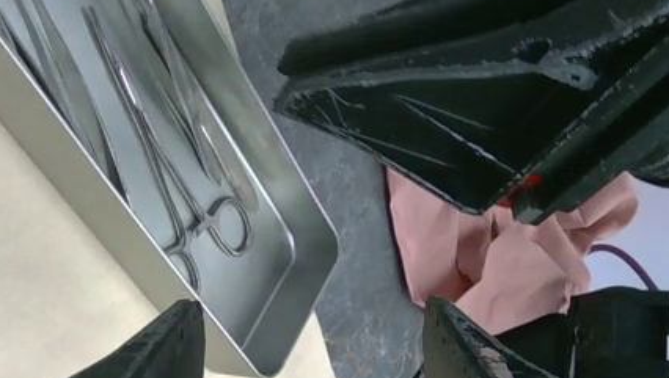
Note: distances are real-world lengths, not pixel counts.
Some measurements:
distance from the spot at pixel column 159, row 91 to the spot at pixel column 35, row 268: 0.093 metres
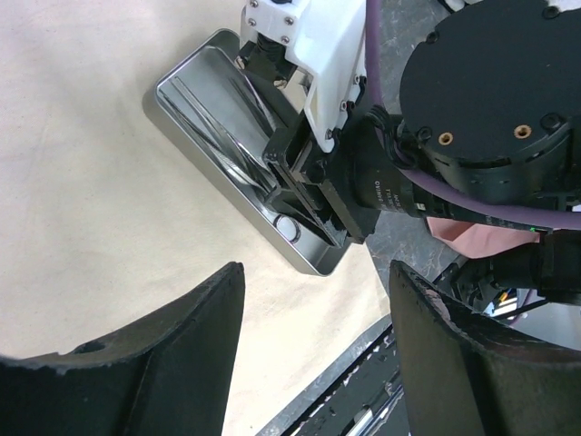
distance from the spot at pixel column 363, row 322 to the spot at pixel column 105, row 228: 0.250 metres
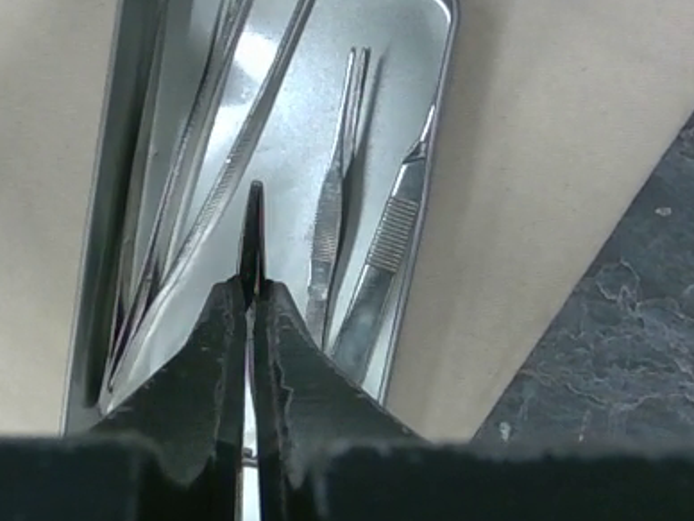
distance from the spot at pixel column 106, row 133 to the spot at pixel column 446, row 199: 0.102 metres
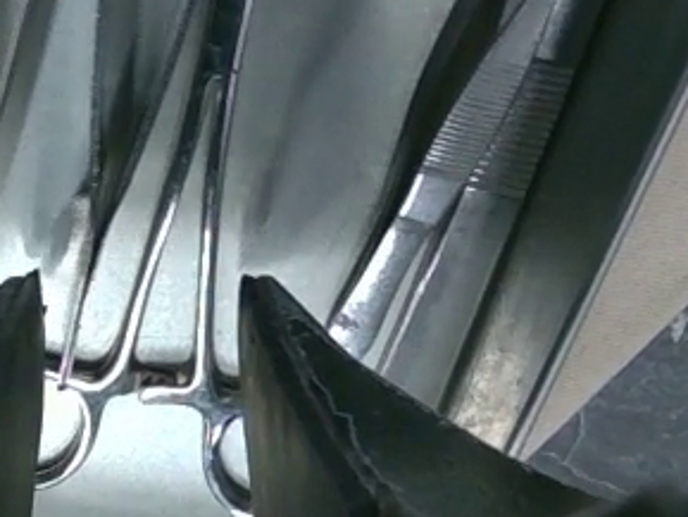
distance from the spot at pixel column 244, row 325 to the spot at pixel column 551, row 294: 0.049 metres
